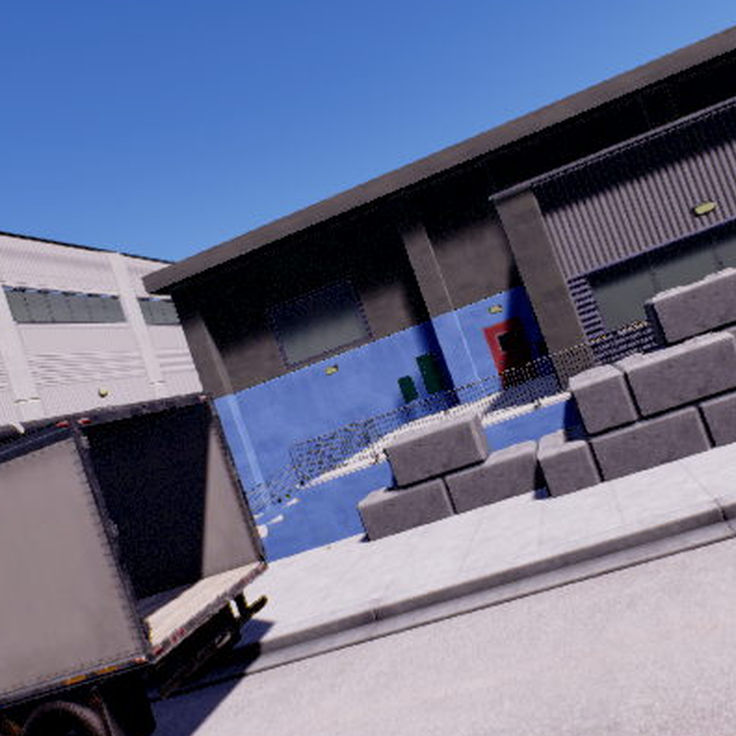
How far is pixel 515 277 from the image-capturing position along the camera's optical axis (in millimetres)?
21834

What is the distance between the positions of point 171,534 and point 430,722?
5660 millimetres

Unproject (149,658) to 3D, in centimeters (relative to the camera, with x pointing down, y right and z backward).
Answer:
(318, -232, -711)

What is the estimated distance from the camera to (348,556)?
12.3m

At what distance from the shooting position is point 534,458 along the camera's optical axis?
38.2 ft

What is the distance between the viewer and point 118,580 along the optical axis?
7.16 m

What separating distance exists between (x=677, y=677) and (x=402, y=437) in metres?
8.15

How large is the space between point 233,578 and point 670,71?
20.7 metres

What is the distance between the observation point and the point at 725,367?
9506 mm

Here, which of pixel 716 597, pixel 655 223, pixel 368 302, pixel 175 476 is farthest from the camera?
pixel 368 302

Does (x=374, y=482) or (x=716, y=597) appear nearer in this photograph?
(x=716, y=597)

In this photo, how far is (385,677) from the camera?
714 cm

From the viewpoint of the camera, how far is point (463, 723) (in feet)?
18.3

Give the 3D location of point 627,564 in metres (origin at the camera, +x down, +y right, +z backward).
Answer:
(2.49, 3.31, -7.24)

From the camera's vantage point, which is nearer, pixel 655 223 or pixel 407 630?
pixel 407 630

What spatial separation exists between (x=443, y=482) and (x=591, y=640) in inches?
251

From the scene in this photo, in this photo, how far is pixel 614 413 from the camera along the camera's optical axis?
10156mm

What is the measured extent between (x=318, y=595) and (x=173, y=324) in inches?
1168

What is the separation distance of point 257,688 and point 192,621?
144cm

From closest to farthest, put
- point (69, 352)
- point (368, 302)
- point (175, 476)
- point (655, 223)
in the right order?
point (175, 476)
point (655, 223)
point (368, 302)
point (69, 352)

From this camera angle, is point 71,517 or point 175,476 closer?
point 71,517

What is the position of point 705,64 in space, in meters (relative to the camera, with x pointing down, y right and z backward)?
(-10.65, 11.79, -18.87)

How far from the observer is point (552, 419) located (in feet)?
40.8
